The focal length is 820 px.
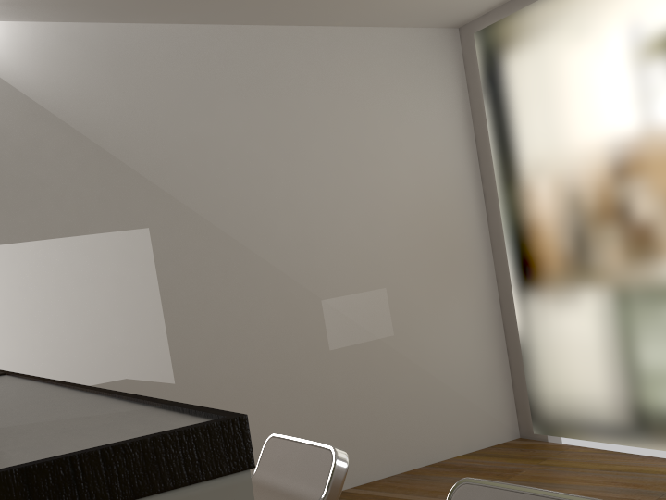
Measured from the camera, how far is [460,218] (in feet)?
17.7

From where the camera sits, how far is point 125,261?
4.25 m

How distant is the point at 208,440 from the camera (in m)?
0.78

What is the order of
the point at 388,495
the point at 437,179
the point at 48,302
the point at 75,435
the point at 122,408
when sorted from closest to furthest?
the point at 75,435 < the point at 122,408 < the point at 48,302 < the point at 388,495 < the point at 437,179

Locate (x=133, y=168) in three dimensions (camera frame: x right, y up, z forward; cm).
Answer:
(-106, 43, 433)

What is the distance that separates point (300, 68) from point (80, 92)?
1.33 metres

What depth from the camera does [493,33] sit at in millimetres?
5257

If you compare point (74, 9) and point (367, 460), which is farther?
point (367, 460)

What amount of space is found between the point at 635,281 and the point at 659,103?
3.10 feet

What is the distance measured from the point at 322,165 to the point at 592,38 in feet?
5.41

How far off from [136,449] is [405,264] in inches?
176

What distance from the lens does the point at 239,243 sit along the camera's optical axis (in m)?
4.59

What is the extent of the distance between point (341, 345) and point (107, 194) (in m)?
1.62

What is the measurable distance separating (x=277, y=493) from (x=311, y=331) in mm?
2753

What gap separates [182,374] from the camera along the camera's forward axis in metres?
4.34

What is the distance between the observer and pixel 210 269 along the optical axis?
4487mm

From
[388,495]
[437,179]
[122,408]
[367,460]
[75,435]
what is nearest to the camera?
[75,435]

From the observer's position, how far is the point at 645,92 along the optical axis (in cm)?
436

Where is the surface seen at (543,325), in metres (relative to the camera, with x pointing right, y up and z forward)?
(1.31, -0.47, 5.16)

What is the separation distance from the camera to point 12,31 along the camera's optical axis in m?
4.08

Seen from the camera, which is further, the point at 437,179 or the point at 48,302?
the point at 437,179

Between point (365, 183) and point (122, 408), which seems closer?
point (122, 408)

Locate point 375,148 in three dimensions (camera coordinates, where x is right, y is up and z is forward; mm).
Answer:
(258, 625, 5124)
